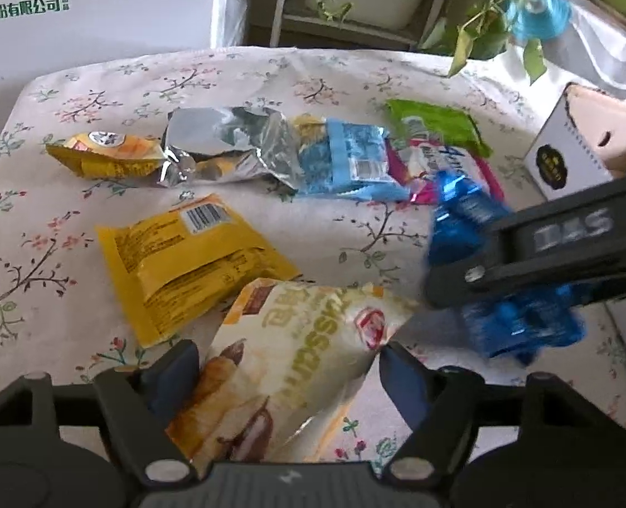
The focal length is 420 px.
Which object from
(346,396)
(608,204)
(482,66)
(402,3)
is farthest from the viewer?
(402,3)

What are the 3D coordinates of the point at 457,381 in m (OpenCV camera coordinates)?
(0.035, 0.030, 0.092)

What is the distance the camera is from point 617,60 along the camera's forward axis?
0.448 m

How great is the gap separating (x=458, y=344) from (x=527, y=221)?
0.401ft

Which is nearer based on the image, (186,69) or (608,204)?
(608,204)

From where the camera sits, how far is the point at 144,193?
0.747 feet

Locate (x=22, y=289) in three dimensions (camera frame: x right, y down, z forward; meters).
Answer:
(-0.146, 0.019, 0.172)

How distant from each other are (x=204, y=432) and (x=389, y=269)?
5.57 inches

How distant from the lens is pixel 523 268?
0.098 metres

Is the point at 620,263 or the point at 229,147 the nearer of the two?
the point at 620,263

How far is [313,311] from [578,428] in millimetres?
92

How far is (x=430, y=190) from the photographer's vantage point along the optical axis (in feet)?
0.846

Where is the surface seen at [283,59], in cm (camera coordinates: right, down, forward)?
(-2.8, -19.3, 38.0)

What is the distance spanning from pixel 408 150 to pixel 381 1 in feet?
1.455

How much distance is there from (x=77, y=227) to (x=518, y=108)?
0.456 meters

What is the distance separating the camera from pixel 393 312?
15.0 centimetres

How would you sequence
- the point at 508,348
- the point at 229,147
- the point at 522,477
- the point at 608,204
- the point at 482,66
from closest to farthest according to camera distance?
the point at 522,477, the point at 608,204, the point at 508,348, the point at 229,147, the point at 482,66

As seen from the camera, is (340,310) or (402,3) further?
(402,3)

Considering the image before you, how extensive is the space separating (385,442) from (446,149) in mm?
217

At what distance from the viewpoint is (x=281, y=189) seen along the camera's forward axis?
249mm

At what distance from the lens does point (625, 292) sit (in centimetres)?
14.6

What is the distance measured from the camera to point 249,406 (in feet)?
0.388

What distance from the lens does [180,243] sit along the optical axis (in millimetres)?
187
